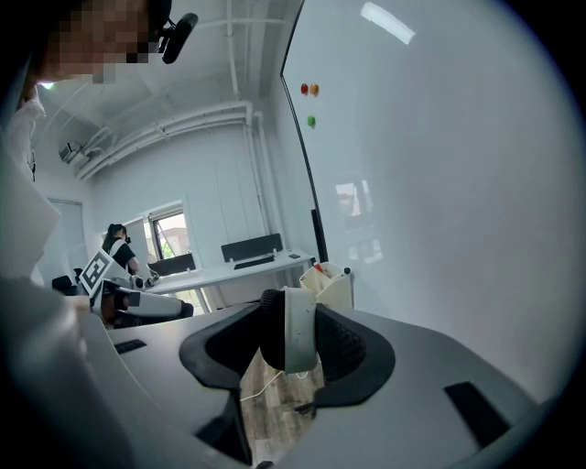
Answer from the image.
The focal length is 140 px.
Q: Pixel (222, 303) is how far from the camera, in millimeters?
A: 1770mm.
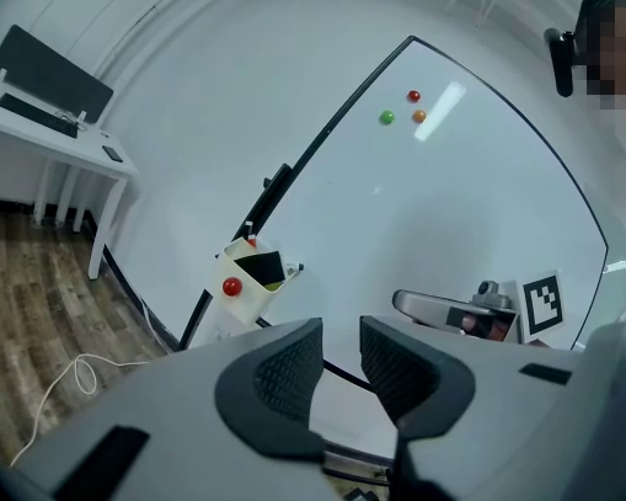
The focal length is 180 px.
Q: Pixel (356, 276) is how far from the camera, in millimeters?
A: 376mm.
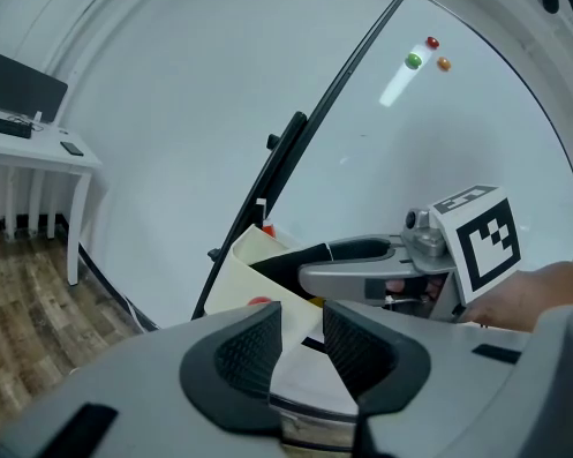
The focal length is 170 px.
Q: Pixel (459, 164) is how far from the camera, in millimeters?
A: 208mm.
